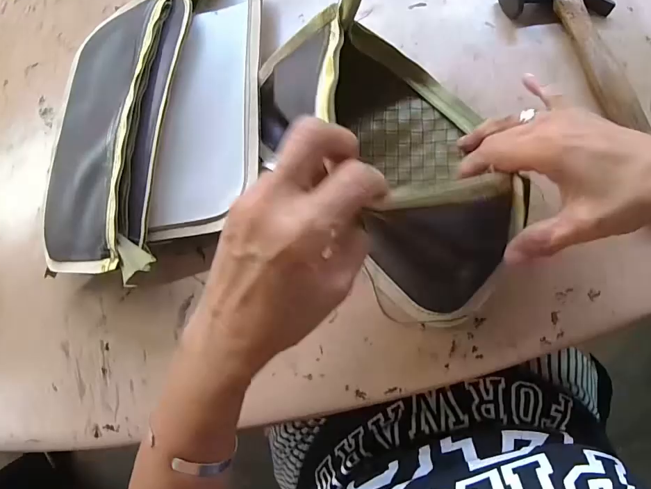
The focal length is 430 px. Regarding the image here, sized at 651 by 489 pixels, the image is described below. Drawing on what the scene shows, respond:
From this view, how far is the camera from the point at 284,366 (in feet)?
0.940

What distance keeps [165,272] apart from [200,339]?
14.2 centimetres

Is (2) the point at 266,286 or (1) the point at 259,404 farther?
(1) the point at 259,404

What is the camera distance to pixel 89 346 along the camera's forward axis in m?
0.333

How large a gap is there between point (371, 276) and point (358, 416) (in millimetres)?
155

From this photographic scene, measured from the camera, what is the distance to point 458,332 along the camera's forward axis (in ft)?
0.866

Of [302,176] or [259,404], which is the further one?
[259,404]

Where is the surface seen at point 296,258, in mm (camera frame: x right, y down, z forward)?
(-12, 5, 171)

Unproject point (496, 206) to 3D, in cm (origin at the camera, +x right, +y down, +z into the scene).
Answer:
(9.2, -2.1, 21.9)

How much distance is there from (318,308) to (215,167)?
0.155 metres

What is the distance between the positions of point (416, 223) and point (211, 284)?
12.3cm

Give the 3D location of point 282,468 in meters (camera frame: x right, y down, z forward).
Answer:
(-0.058, 0.243, 0.425)

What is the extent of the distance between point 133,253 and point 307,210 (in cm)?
15.7

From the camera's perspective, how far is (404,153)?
0.282m

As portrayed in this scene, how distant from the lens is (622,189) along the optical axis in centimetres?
15.5

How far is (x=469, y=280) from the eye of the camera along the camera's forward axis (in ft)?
0.810

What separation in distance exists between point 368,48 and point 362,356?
0.199 metres

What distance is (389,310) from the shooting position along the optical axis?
274 mm

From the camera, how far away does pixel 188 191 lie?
0.297m

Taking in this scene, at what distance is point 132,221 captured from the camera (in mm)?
277
